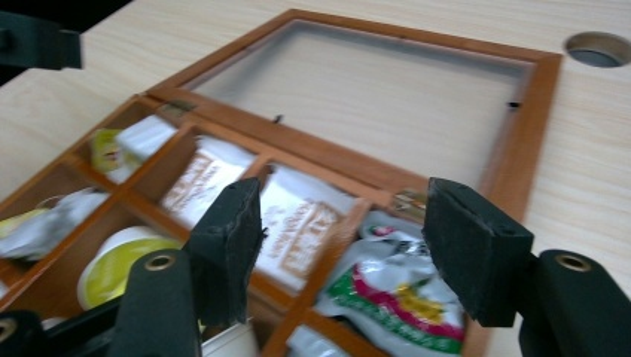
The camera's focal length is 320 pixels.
Q: The point at x=494, y=104 is how far from the camera, in inches? Return JSON.
A: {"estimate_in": 10}
Q: Guess how far the point at x=527, y=192 is from the lens. (Unit: inches) Return JSON.
A: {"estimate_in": 6}
Q: What is the depth value of the point at x=478, y=265, in inches? Return JSON.
A: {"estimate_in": 3}
Q: Checking: how far is the point at x=622, y=170 from my camera right now, in inches? Return JSON.
A: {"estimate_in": 8}
Q: The point at x=134, y=133 vs the point at x=421, y=197: is the first one nearer the camera? Return JSON.
A: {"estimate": false}
Q: What depth does the camera see the point at x=274, y=57 at, in inches? Return JSON.
A: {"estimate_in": 13}
Q: how far the point at x=134, y=133 from the point at x=494, y=104
(Unit: inches) Return JSON.
A: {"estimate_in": 10}
